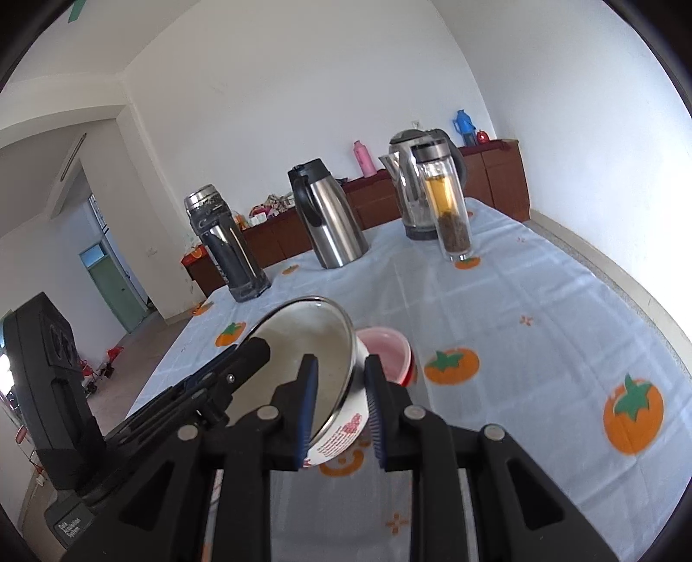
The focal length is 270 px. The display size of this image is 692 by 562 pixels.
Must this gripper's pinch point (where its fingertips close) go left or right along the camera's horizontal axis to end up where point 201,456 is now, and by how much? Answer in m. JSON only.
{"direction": "left", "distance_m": 0.042}

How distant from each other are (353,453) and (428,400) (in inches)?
3.68

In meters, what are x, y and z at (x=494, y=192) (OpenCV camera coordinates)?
(1.402, -0.929, 1.953)

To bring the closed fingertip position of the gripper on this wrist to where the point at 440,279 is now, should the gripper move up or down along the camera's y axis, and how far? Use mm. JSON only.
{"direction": "up", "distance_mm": 64}

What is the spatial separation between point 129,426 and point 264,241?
97.44 inches

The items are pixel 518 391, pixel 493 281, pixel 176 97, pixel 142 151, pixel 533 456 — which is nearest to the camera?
pixel 533 456

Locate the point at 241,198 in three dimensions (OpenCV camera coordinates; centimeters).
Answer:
(-105.4, -107.1, 263.3)

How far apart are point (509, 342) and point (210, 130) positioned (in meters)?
3.115

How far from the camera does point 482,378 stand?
23.9 cm

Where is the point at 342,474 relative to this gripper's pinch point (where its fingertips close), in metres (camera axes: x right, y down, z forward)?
(0.003, 0.135, 0.085)

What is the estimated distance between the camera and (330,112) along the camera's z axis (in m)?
2.079

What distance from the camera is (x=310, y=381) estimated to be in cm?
9.9

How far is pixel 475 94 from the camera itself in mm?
1767

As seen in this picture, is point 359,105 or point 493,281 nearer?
point 493,281

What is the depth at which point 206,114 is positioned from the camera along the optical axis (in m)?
2.104

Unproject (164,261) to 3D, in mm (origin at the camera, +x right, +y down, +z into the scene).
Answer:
(-2423, -486, 3121)

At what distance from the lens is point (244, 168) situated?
245.1 cm

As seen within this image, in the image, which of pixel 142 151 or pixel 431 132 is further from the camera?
pixel 142 151

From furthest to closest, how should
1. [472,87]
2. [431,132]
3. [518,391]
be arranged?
[472,87] > [431,132] > [518,391]

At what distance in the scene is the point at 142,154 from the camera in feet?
7.550

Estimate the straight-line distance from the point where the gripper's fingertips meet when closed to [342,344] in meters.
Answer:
0.019

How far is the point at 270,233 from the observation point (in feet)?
7.845

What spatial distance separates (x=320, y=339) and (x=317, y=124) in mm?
2611

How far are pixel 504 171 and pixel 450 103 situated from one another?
33.02 inches

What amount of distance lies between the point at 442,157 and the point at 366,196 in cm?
188.3

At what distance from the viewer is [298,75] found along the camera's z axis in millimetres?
1876
